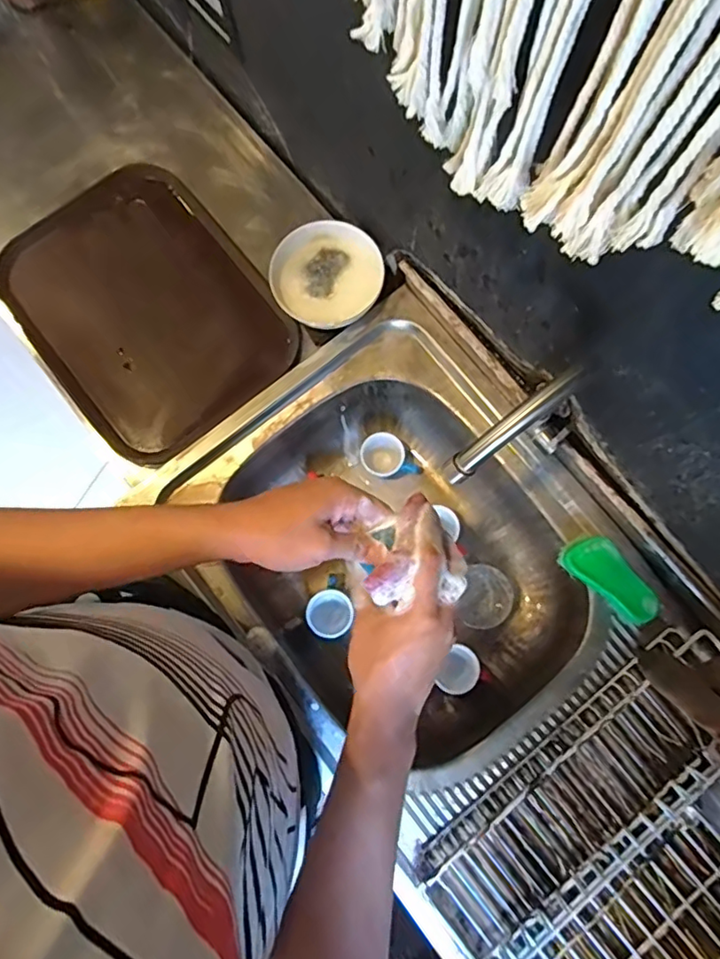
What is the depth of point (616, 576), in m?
0.675
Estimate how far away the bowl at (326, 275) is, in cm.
79.0
